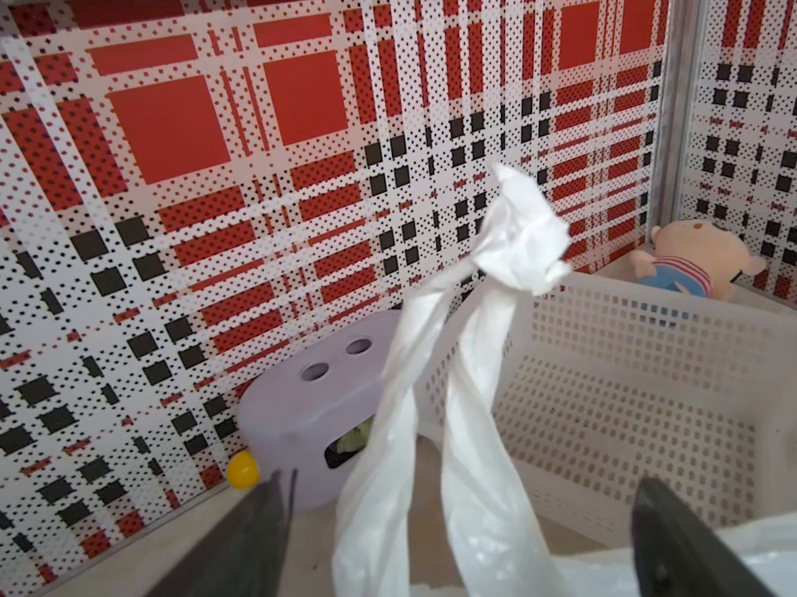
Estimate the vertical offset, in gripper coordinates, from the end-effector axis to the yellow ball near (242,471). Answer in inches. Go 10.9 inches down.
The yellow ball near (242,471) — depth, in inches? Approximately 16.6 inches.
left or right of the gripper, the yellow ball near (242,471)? Left, no doubt.
